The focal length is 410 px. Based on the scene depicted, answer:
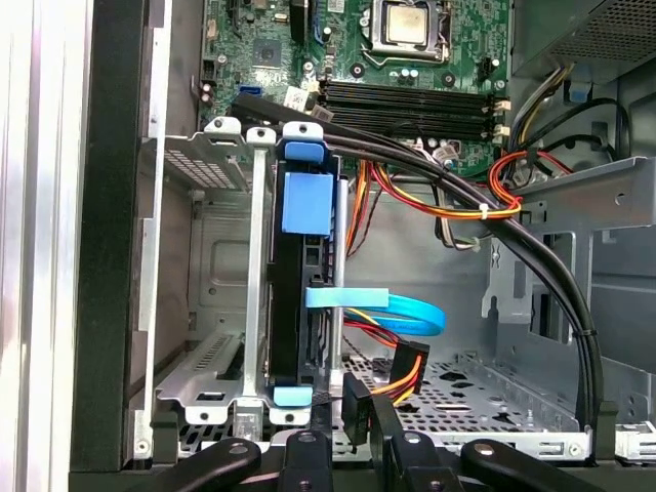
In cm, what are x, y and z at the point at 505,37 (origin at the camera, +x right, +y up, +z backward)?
(14.8, 17.8, -33.5)

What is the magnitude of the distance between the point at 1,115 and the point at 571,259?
1.380 feet

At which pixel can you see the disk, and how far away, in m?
[289,297], 0.178 m

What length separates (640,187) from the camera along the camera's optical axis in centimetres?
20.1

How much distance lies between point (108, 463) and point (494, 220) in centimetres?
23.1

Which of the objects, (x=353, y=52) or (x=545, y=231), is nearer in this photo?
(x=545, y=231)

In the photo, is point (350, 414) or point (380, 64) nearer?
point (350, 414)

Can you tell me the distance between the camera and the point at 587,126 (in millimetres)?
348

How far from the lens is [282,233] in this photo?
6.98 inches

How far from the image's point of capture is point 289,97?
24.9 cm

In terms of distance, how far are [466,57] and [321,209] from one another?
239 mm

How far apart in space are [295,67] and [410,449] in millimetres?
292

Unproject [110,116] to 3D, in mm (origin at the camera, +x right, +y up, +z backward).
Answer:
(-82, 51, -151)

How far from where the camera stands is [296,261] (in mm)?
179

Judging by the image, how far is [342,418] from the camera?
17.0 cm

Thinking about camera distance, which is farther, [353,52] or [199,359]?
[353,52]

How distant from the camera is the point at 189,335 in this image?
30.8 cm

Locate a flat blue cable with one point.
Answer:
[410,309]

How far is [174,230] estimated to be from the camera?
269mm

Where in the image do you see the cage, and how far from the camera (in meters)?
(254, 288), 0.176 meters
